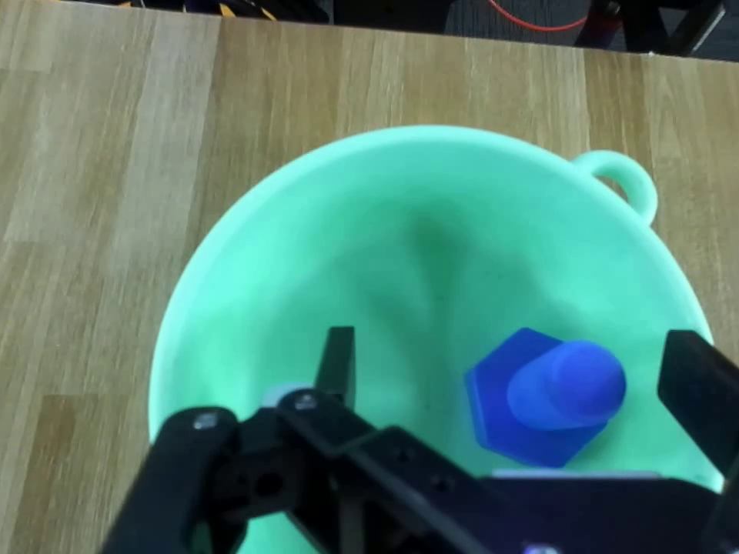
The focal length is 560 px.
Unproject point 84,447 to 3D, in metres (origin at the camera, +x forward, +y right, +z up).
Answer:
(0.197, -0.096, -0.057)

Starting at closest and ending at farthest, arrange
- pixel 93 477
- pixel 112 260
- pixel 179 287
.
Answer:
pixel 179 287 < pixel 93 477 < pixel 112 260

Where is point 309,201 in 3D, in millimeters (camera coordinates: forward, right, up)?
(178, -18, 23)

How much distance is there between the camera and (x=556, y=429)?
157 mm

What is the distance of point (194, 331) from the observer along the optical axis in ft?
0.54

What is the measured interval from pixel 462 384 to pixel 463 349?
1.3 centimetres

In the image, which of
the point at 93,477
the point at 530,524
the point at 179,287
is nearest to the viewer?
the point at 530,524

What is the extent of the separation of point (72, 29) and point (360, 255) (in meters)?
0.16

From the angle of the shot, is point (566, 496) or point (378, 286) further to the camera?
point (378, 286)

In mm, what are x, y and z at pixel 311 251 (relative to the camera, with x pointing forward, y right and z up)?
(200, -20, 9)

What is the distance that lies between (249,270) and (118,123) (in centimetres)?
10.4

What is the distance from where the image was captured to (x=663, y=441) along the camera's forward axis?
0.16 meters

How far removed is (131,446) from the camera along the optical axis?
0.20 meters

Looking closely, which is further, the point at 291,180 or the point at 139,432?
the point at 139,432

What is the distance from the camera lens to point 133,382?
0.667 feet

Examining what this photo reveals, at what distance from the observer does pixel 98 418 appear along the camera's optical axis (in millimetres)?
199

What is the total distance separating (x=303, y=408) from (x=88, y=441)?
12.0 cm

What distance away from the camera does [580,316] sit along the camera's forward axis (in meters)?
0.19

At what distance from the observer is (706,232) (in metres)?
0.22

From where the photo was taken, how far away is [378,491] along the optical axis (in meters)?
0.09

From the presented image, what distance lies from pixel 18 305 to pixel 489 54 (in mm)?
213

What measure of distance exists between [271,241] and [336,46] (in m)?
0.12
